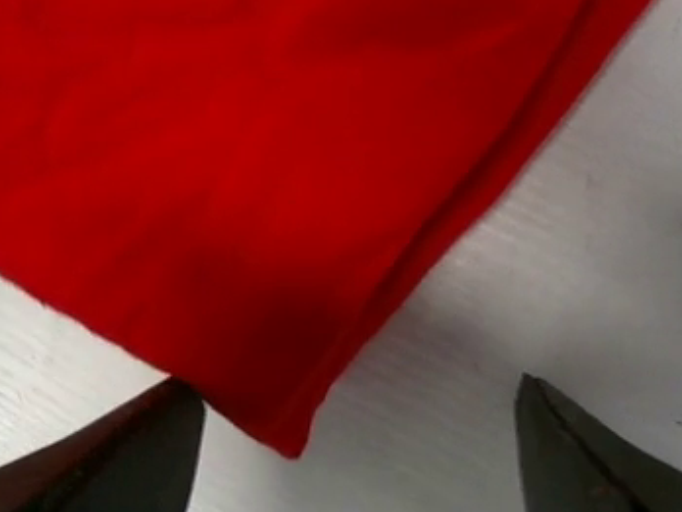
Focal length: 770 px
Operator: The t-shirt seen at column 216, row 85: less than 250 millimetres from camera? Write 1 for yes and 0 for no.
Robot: 1
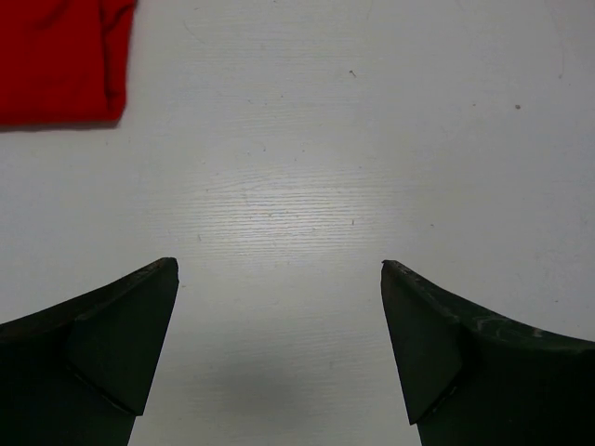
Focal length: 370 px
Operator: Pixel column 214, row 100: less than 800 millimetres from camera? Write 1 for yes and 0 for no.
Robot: 1
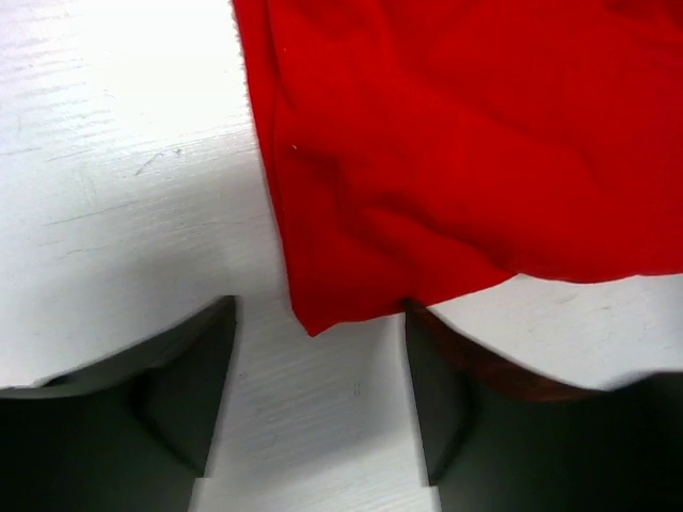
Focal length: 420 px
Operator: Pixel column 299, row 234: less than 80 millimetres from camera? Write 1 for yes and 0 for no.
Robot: 0
